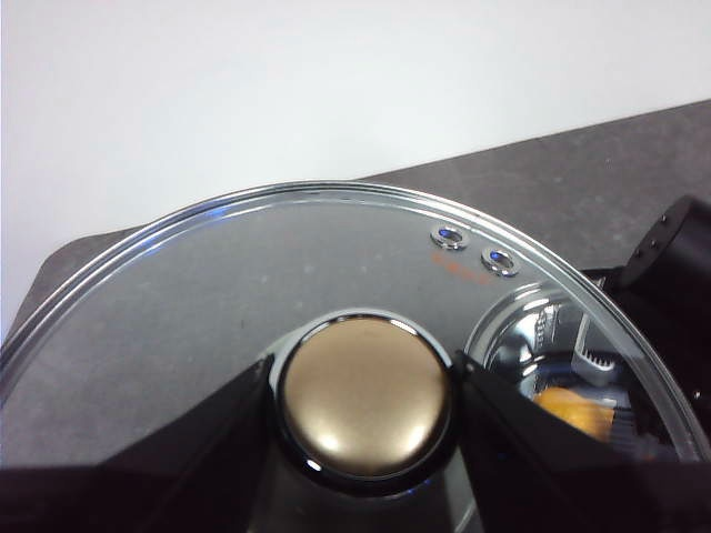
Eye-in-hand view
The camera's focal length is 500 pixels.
**Question:** Can you see whether the spot at pixel (x=657, y=441) or the spot at pixel (x=650, y=242) is farther from the camera?
**Answer:** spot at pixel (x=650, y=242)

**Question:** Compute the depth of the spot at pixel (x=448, y=343) in camera coordinates. Use millimetres. Just the number.
**Answer:** 164

**Question:** distance the spot at pixel (x=308, y=123) and the spot at pixel (x=650, y=242)
Use millimetres. Just the number.
**Answer:** 587

**Question:** Please compare the spot at pixel (x=403, y=63) and the spot at pixel (x=502, y=257) and say which is nearer to the camera.
**Answer:** spot at pixel (x=502, y=257)

**Question:** For this image, determine the depth of the spot at pixel (x=308, y=123). Use millimetres. Just the number.
**Answer:** 776

